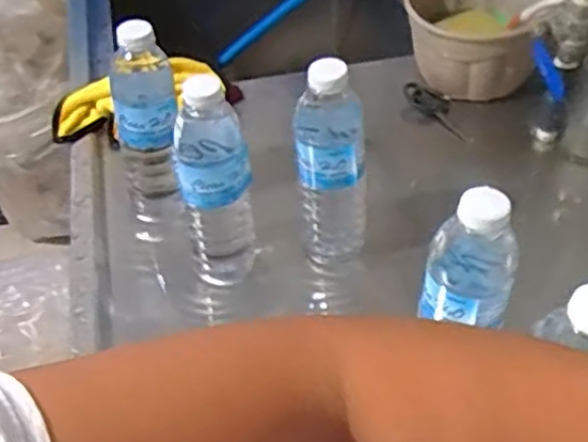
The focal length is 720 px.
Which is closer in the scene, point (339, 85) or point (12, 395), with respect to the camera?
point (12, 395)

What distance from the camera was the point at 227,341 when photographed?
25.8cm

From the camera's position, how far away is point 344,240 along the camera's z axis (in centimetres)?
68.5

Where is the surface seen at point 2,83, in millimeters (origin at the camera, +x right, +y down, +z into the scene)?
(-573, -269, 1405)

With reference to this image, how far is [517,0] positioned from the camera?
933 mm

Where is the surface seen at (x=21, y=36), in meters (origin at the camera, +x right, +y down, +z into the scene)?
(-0.519, -0.351, 1.367)

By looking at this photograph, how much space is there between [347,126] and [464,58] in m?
0.254

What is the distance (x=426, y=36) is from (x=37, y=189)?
1.074 metres

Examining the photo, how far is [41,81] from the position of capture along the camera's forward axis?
1.438 meters

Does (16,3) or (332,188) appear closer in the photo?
(332,188)

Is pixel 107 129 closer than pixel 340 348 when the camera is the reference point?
No

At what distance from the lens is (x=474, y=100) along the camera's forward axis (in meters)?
0.870

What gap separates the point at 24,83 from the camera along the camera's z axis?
1.432 metres

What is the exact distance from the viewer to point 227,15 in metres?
1.403

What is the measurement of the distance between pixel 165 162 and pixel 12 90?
88.4 cm

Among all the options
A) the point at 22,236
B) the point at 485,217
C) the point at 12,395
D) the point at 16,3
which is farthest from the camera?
the point at 22,236

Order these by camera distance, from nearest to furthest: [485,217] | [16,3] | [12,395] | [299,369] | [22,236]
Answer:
[12,395]
[299,369]
[485,217]
[16,3]
[22,236]

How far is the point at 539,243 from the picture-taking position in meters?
0.904

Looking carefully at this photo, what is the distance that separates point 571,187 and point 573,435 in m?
0.631

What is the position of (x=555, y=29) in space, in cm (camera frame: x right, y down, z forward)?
(25.5, -18.6, 71.9)

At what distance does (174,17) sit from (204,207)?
86.3cm

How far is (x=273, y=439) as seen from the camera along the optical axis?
24.0 cm

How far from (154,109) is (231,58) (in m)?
0.753
